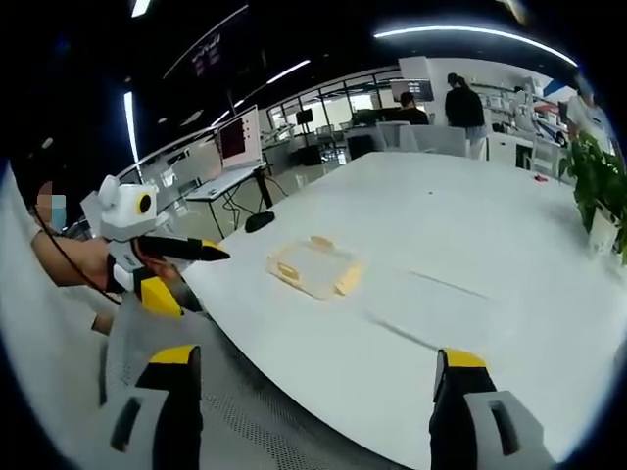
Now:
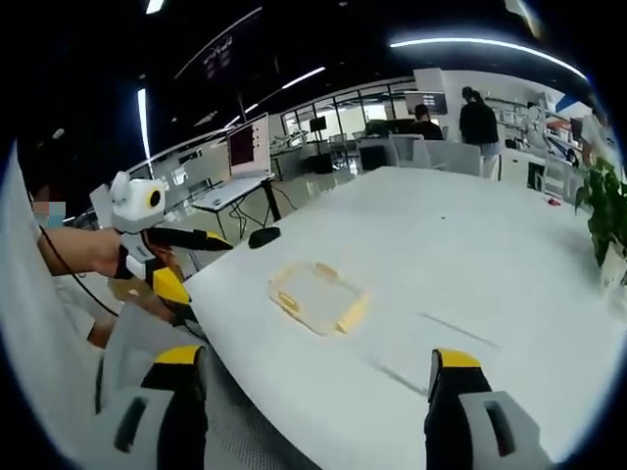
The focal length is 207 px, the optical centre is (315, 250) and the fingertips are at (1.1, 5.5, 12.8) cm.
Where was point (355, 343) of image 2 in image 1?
[353, 303]
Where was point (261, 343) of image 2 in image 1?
[262, 312]
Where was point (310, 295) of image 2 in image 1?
[308, 265]
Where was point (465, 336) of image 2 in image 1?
[460, 291]
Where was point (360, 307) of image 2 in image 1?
[357, 271]
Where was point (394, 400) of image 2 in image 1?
[395, 351]
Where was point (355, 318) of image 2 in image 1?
[352, 282]
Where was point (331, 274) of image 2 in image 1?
[327, 245]
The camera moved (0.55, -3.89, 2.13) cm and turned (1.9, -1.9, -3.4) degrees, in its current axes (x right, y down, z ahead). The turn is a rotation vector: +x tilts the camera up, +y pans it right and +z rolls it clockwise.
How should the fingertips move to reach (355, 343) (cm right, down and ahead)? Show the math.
In image 1: (353, 303)
Lens distortion: too large to triangulate
Depth by eye ≈ 26.3 cm
Right of the camera ≈ 5.6 cm
Down from the camera ≈ 12.9 cm
Offset = (right, down, depth) - fingertips = (5.6, 12.9, 26.3) - (1.1, 5.5, 12.8) = (4.5, 7.4, 13.5) cm
Between the fingers? no
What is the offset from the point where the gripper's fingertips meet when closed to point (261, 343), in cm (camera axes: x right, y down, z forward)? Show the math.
In image 1: (262, 312)
Lens distortion: too large to triangulate
Depth by eye ≈ 29.6 cm
Right of the camera ≈ -8.5 cm
Down from the camera ≈ 14.7 cm
Offset = (right, down, depth) - fingertips = (-8.5, 14.7, 29.6) - (1.1, 5.5, 12.8) = (-9.6, 9.2, 16.8) cm
Between the fingers? no
